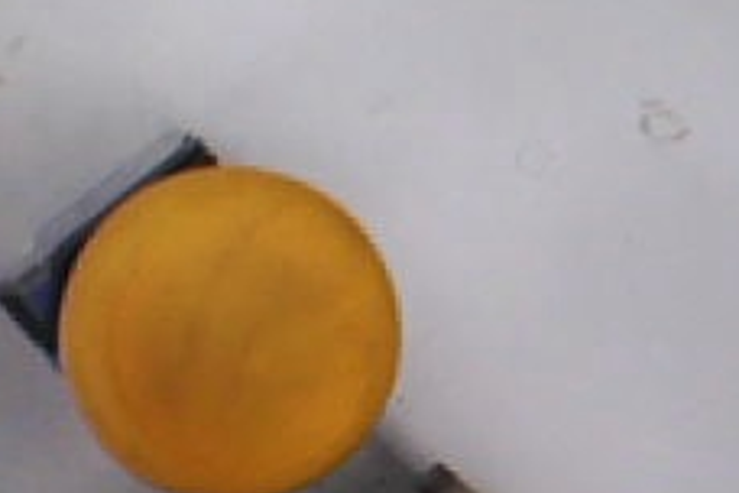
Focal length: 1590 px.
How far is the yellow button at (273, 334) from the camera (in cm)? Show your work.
Actual size ≈ 3.8 cm
Edges: (63, 334), (400, 334)
Apparent size = 400 - 63 = 337 px
Distance = focal length · actual size / apparent size = 1590 · 3.8 / 337 = 17.9 cm
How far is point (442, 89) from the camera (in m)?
0.253
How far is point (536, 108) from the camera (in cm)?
25.8
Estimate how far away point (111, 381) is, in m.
0.174
